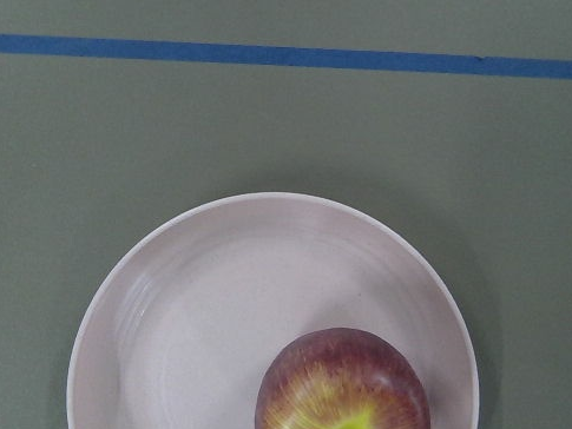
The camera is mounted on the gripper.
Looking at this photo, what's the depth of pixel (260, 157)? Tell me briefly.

The range from the camera to pixel (260, 157) is 0.294 m.

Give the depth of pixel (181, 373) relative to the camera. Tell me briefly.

The camera sees pixel (181, 373) at a depth of 0.288 m.

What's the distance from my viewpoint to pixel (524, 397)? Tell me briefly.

The photo places pixel (524, 397) at a depth of 0.291 m.

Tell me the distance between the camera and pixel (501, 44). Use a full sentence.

Seen from the camera, pixel (501, 44) lies at a depth of 0.293 m.

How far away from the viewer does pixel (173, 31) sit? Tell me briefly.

In camera coordinates, pixel (173, 31) has a depth of 0.295 m.

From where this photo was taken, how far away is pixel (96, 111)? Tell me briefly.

Pixel (96, 111) lies at roughly 0.295 m from the camera.

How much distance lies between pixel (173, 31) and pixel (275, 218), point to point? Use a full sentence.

A straight line from pixel (173, 31) to pixel (275, 218) would be 0.115 m long.

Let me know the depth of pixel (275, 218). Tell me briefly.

From the lens, pixel (275, 218) is about 0.278 m away.

